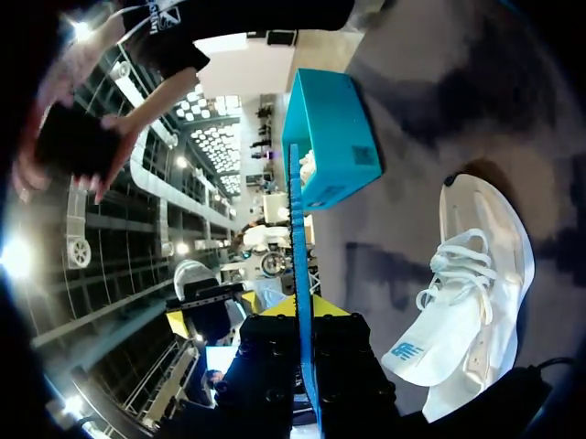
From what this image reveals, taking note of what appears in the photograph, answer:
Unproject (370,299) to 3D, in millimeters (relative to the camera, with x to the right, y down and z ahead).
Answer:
(166, 192, 451)

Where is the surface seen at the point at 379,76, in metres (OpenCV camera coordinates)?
(0.152, -0.306, 0.287)

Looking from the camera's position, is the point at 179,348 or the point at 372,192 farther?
the point at 179,348

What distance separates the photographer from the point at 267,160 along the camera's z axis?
24.543 feet

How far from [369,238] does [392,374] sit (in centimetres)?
35.7

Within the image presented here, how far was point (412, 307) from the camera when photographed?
29.6 centimetres

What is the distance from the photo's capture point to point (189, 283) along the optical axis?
0.876 ft

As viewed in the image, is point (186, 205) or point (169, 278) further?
point (186, 205)

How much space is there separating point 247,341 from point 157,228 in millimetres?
7532

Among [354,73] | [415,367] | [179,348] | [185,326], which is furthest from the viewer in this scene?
[179,348]

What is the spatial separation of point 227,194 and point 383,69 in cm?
880.1

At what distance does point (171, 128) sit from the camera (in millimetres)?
5681

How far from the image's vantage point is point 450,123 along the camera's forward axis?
177 mm

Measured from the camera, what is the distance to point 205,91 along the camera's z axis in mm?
4303

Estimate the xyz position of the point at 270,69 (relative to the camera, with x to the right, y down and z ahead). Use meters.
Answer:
(-0.971, -4.306, 3.966)

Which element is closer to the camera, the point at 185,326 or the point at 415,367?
the point at 415,367

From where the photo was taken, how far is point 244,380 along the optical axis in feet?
0.14

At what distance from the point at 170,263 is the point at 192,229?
1957mm

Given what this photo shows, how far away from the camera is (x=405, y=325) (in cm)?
31.1

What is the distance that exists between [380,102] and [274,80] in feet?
19.14

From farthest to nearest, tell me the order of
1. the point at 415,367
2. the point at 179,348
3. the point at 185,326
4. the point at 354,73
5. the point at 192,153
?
the point at 192,153 > the point at 179,348 > the point at 354,73 > the point at 185,326 > the point at 415,367

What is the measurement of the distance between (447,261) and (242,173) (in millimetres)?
8412

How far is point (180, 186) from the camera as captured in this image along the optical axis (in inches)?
266.30
